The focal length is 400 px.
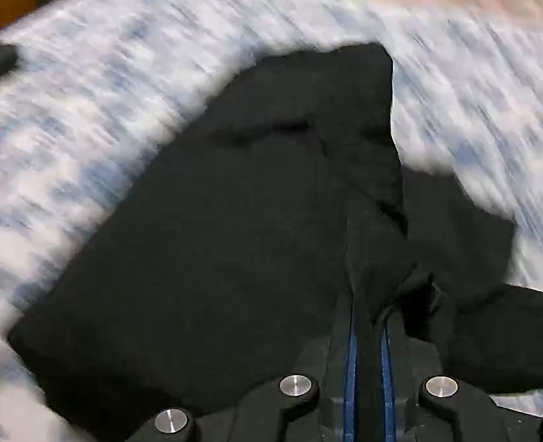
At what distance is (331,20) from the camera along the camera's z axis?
607 mm

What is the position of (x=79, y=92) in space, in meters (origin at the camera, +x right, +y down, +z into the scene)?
(-0.270, -0.162, 0.503)

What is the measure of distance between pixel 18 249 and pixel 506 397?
40.1cm

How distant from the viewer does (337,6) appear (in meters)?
0.657

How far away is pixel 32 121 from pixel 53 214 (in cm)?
19.0

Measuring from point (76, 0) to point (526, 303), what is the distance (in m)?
1.106

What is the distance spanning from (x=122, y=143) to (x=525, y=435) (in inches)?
16.84

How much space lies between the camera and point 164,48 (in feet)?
1.925

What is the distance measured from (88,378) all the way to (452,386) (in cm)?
15.7

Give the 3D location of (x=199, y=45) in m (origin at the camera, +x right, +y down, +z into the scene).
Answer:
(-0.121, -0.260, 0.590)

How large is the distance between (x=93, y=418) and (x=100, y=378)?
0.040 m

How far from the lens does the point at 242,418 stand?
73 mm

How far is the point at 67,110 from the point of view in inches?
18.66

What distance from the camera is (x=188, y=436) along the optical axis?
0.230 ft

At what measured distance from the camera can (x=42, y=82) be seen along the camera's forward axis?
539 millimetres

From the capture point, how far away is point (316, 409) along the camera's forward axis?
7.7cm

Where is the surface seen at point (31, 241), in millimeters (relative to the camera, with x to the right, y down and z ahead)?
(-221, 22, 330)

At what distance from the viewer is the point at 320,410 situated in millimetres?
76
